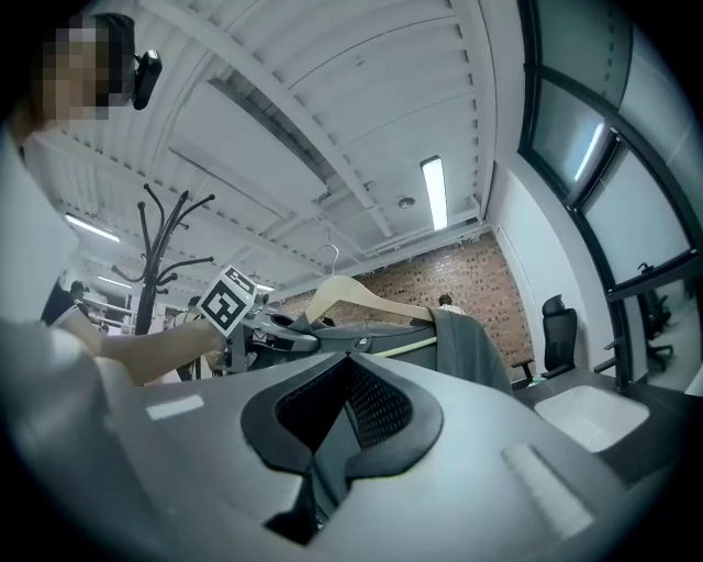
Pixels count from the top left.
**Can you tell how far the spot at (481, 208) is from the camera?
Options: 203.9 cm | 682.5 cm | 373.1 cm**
203.9 cm

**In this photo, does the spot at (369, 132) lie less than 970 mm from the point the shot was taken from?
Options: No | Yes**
No

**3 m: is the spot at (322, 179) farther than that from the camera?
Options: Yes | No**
No

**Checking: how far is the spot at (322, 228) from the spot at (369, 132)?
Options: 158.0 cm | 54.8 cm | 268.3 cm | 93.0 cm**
158.0 cm

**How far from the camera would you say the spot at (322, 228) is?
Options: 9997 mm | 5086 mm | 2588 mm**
2588 mm

